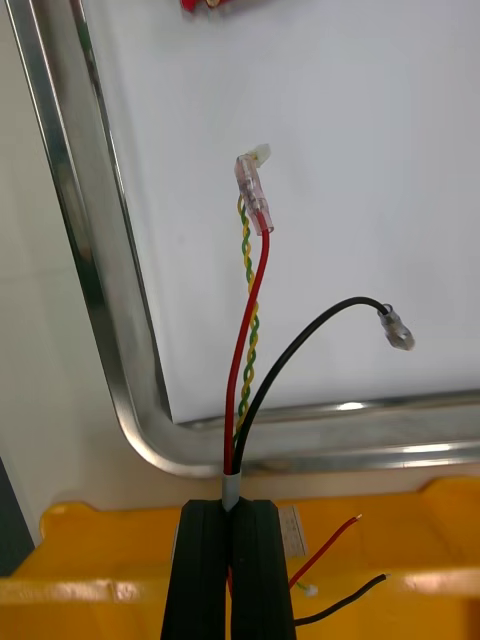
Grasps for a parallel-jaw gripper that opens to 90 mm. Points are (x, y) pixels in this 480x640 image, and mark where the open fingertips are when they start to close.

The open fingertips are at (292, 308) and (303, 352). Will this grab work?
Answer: Yes

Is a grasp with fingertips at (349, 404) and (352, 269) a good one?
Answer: No

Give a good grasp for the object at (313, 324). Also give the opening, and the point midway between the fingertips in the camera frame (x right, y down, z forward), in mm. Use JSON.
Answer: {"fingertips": [[279, 328], [424, 352]], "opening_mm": 74, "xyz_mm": [62, 11, 203]}

